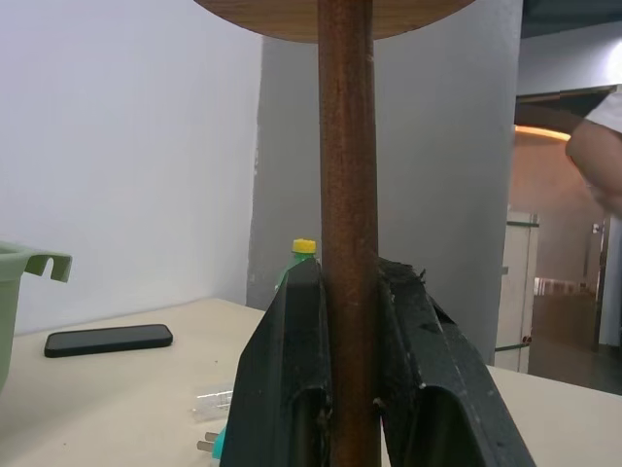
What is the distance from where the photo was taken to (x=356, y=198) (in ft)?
0.248

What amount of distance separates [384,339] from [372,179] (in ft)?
0.102

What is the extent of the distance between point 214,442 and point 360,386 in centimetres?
23.5

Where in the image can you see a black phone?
(108, 339)

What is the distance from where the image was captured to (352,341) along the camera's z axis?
75 millimetres

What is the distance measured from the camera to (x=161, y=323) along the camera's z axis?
1.951 ft

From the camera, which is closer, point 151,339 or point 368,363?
point 368,363

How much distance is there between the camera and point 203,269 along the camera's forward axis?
2.474ft

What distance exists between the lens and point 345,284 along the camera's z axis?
76mm

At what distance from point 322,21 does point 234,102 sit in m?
0.759

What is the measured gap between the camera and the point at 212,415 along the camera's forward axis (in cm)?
32.7

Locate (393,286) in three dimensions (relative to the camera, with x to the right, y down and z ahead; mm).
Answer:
(16, 10, 72)

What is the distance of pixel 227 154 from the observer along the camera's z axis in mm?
786

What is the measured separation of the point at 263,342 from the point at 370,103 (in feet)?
0.167

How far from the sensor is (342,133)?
7.5cm

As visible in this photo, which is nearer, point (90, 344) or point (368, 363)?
point (368, 363)

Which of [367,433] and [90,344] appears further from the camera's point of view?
[90,344]

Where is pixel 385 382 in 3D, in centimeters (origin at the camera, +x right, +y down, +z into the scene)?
(1.4, 2.7, 6.9)
